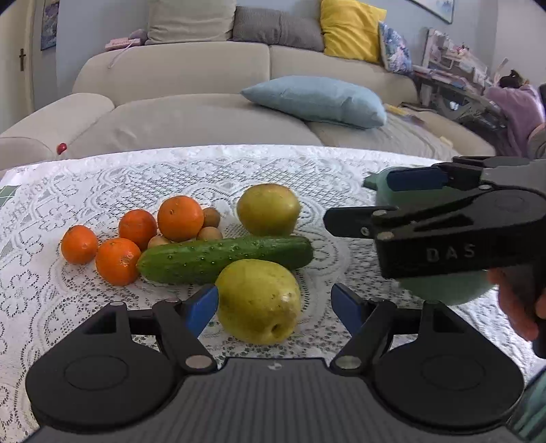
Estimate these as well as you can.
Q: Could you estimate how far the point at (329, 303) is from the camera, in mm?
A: 223 mm
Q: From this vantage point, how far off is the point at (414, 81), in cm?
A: 129.6 cm
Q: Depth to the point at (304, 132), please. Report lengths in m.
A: 0.656 m
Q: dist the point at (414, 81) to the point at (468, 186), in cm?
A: 168.2 cm
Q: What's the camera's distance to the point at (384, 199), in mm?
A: 227 mm
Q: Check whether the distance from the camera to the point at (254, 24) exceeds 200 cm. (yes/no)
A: No
